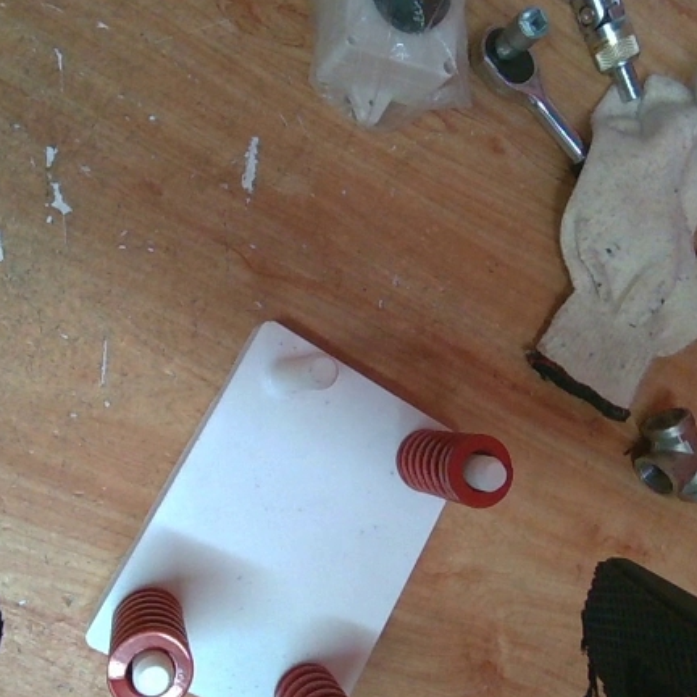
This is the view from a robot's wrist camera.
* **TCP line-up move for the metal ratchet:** Right 12 cm / up 7 cm.
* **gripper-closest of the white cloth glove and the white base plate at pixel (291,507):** The white base plate.
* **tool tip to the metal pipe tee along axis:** 21 cm.
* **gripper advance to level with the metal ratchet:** 29 cm.
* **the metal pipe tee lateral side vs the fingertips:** Right.
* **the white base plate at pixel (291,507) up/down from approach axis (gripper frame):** Down 11 cm.
